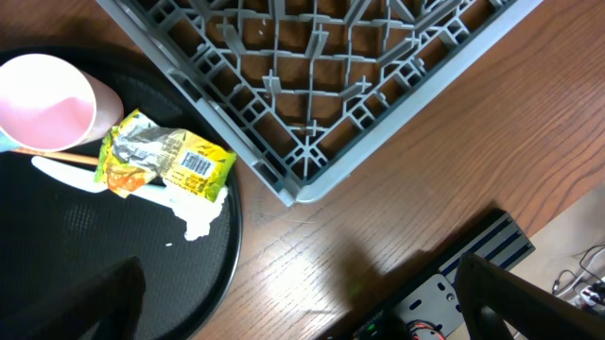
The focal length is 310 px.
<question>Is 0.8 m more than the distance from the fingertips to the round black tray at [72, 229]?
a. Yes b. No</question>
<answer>a</answer>
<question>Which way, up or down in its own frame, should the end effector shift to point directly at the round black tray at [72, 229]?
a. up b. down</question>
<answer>b</answer>
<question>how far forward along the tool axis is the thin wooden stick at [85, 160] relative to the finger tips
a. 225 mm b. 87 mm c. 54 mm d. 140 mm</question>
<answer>a</answer>
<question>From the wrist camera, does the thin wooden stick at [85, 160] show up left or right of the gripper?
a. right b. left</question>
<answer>b</answer>
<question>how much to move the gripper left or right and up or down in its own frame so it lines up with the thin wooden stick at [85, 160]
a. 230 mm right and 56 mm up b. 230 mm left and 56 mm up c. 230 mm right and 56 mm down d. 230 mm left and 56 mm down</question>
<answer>d</answer>
